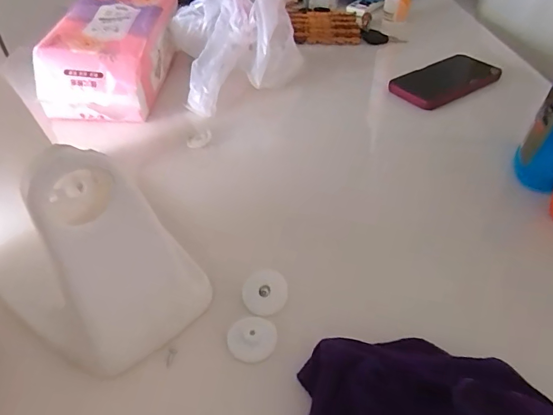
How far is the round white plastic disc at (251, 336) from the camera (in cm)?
30.6
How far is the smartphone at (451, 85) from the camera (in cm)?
60.5
